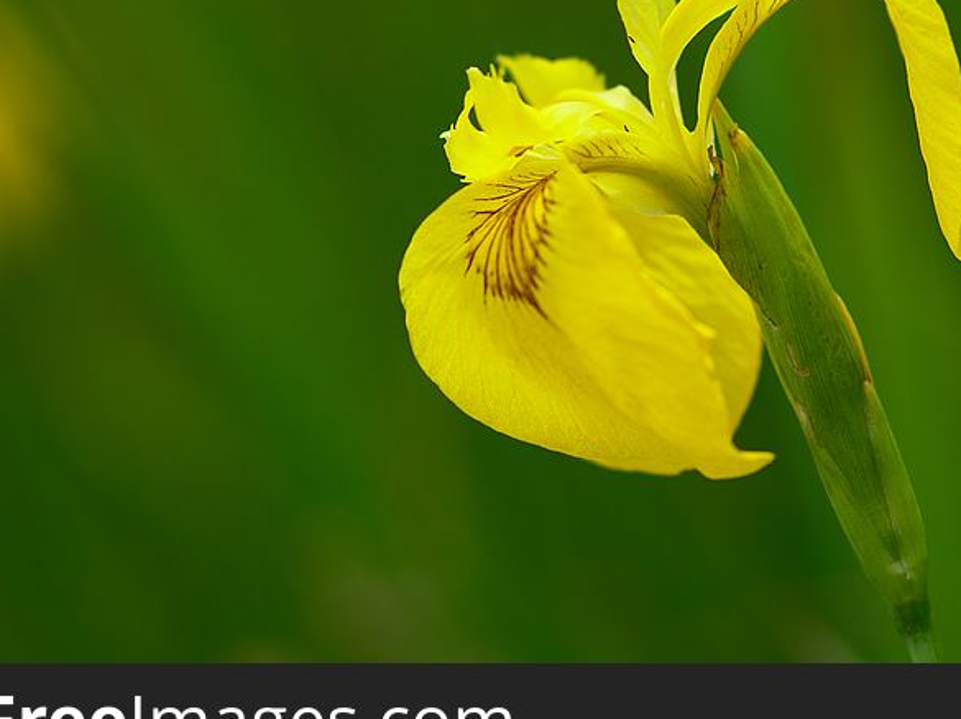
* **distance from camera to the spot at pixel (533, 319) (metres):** 0.255
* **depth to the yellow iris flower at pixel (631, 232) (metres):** 0.259
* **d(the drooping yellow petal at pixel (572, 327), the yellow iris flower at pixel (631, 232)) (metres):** 0.018
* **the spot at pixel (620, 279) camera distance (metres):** 0.241
